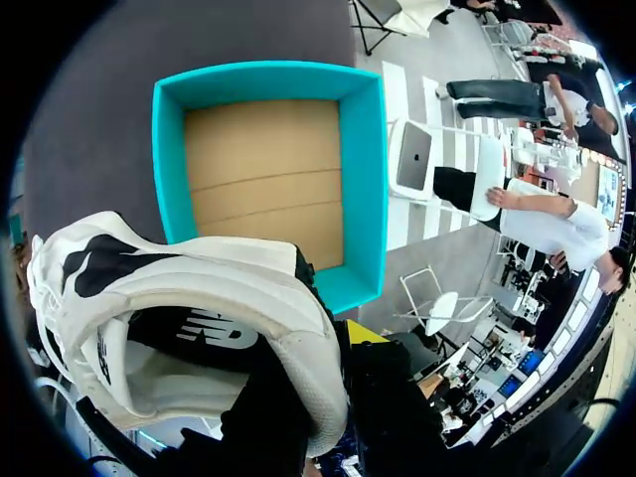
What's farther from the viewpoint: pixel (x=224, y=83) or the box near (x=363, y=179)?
box near (x=363, y=179)
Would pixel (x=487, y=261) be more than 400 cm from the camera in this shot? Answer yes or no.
no
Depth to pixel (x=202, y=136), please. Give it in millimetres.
266
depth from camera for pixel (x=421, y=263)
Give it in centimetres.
189
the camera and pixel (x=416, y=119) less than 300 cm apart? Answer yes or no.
yes
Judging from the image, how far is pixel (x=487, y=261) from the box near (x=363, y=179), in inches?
140
